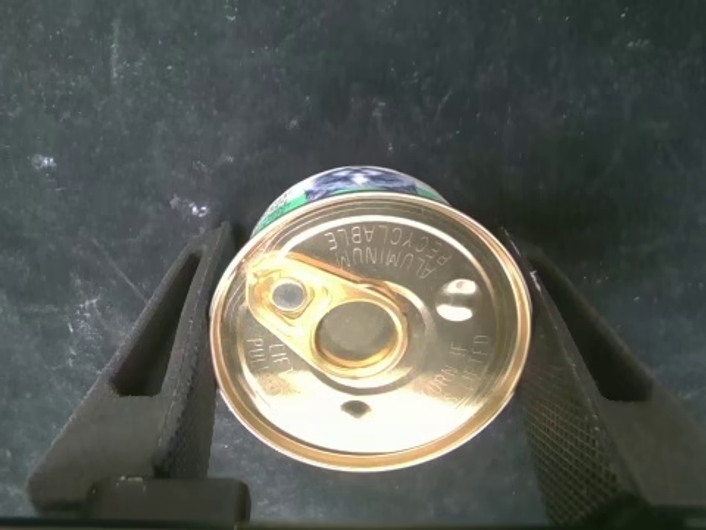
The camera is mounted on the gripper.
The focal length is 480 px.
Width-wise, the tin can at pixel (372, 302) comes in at 0.069 m.
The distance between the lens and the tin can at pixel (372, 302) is 0.102 m.
